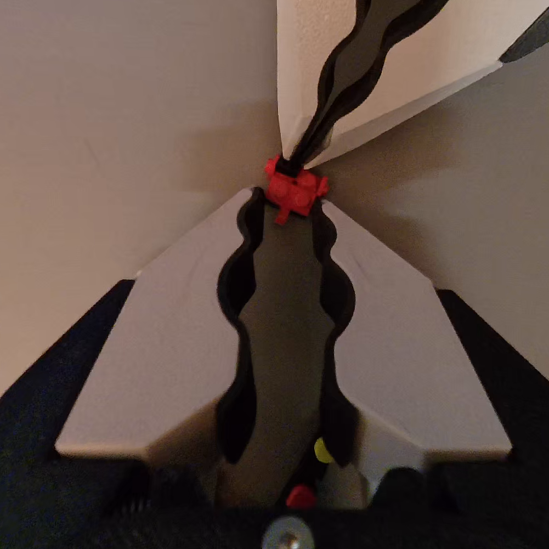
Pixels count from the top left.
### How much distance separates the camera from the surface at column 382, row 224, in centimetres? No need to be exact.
16 centimetres

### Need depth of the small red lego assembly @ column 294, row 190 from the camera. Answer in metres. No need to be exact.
0.15 metres

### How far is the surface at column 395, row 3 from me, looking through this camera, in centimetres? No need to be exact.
16 centimetres

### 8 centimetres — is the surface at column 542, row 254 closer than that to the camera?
No

